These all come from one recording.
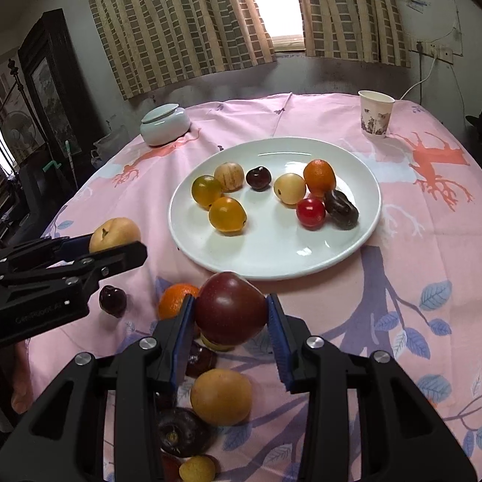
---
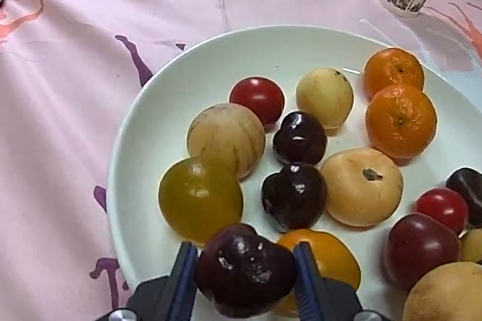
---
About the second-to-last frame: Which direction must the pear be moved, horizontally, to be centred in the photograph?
right

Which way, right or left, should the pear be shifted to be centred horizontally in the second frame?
left

